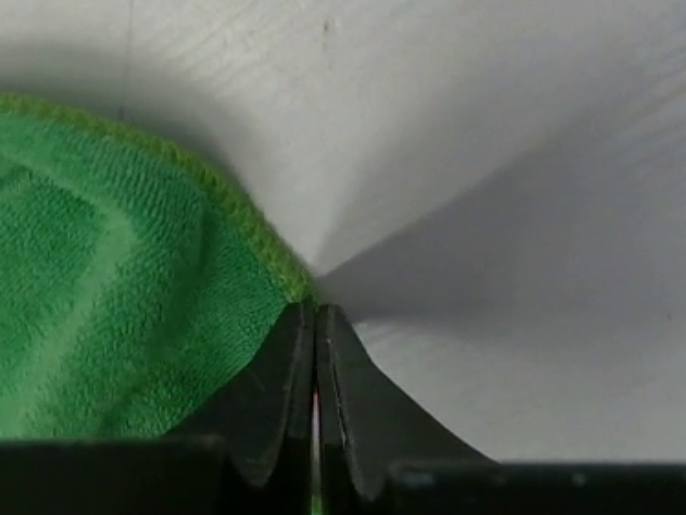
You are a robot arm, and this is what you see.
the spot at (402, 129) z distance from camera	13.1 cm.
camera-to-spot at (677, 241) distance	12.7 cm.
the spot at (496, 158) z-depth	12.9 cm.
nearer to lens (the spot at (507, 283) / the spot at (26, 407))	The spot at (507, 283).
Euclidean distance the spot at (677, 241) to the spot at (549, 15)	4.5 cm.
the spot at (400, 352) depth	15.3 cm.
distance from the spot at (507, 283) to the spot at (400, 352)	2.8 cm.
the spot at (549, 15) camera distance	11.6 cm.
